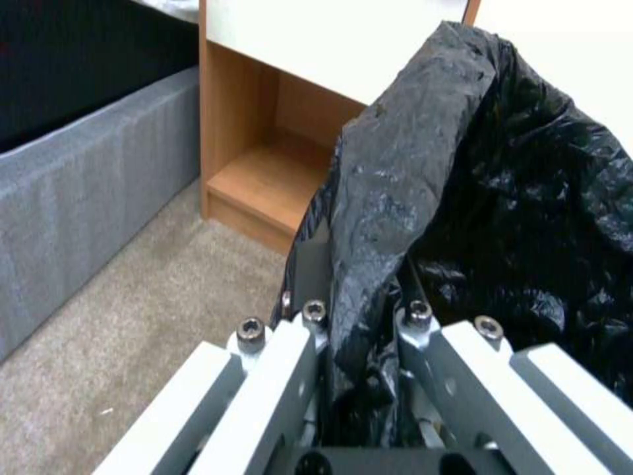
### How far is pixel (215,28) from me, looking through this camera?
I'd say 49.5 cm.

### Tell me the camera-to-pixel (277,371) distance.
Estimated at 7.7 cm.

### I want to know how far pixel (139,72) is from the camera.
The depth is 54.6 cm.

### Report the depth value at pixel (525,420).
The camera is 6.1 cm from pixel (525,420).

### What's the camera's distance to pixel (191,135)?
I'd say 67.5 cm.

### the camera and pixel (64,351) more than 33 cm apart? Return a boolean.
true

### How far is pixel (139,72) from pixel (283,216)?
Around 30.8 cm, point to point.

